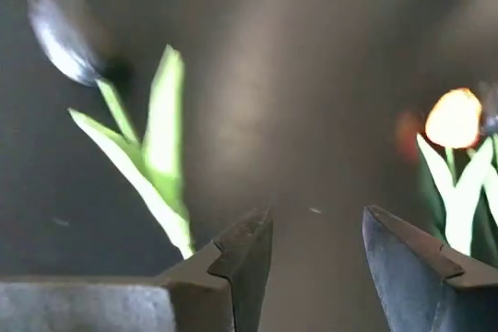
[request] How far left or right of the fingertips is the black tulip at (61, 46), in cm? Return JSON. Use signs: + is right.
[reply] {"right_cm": -12.7}
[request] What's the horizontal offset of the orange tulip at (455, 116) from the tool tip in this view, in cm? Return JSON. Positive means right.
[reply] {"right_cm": 10.9}
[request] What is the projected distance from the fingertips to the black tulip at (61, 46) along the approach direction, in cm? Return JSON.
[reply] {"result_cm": 6.2}
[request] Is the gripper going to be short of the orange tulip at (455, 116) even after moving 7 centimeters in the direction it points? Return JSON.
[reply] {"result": true}
